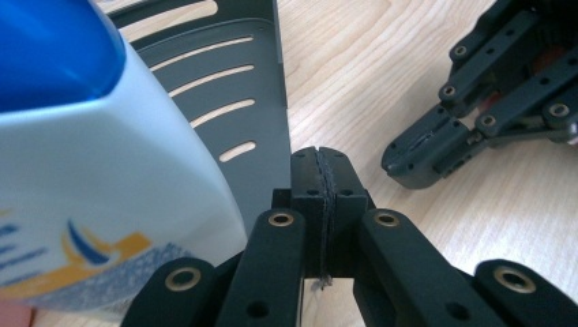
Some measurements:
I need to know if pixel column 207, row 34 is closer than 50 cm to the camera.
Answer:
Yes.
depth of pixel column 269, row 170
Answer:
18.4 cm.
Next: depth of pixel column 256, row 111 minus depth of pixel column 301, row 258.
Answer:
15.1 cm.
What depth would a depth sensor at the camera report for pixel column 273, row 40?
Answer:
25.9 cm.
